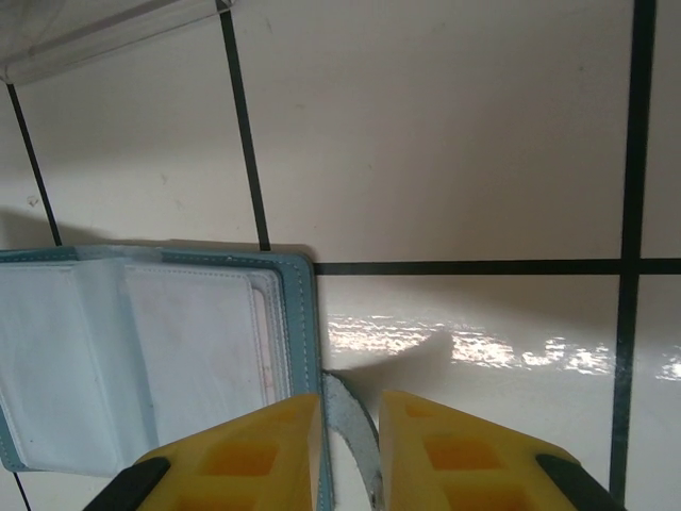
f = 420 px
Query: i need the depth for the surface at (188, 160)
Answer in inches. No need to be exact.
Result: 5 inches
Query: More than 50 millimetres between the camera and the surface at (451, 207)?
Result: yes
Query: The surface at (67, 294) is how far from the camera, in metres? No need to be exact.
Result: 0.16 metres
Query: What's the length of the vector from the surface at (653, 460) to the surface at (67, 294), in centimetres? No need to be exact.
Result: 20 centimetres
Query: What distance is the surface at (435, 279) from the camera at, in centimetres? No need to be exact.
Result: 12 centimetres
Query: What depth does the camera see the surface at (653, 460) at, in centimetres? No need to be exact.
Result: 11 centimetres
